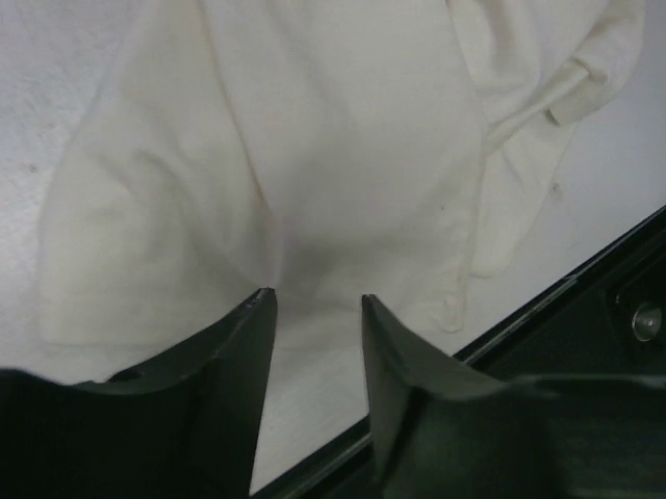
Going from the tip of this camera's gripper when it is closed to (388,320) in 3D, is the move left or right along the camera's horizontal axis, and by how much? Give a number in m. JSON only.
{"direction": "right", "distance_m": 0.021}

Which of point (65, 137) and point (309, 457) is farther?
point (309, 457)

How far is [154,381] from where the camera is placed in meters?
0.07

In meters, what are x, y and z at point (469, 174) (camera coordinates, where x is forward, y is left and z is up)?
(0.204, -0.069, 0.040)

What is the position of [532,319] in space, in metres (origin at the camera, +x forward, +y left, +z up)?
(0.273, -0.135, -0.044)

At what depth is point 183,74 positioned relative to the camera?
7.38 inches

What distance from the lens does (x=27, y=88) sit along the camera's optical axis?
0.555 feet

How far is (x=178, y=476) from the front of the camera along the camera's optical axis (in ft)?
0.21

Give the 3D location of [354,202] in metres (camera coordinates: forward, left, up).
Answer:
(0.201, -0.011, 0.025)

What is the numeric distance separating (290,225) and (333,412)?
0.11m

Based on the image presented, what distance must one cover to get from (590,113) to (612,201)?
0.206ft

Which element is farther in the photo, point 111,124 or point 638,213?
point 638,213

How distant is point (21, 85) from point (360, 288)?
0.18 meters

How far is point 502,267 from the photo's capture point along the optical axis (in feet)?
0.84

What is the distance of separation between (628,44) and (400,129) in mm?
150

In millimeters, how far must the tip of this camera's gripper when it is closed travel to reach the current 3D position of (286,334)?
74

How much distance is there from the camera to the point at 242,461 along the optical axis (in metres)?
0.10

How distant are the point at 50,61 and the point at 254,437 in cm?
17.3

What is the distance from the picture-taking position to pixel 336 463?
236 mm

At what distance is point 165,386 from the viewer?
0.06 metres

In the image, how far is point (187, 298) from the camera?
19.8 cm

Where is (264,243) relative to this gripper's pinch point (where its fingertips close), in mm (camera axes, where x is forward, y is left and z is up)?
(59, 28, 22)

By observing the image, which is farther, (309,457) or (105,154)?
(309,457)

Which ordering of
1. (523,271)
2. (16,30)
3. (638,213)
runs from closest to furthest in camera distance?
1. (16,30)
2. (523,271)
3. (638,213)

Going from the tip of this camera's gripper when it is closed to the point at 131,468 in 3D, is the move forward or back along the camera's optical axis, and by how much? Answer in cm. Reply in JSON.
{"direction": "back", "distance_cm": 9.8}

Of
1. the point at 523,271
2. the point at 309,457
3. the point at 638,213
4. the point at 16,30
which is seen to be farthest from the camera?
the point at 638,213

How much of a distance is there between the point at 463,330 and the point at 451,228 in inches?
2.93
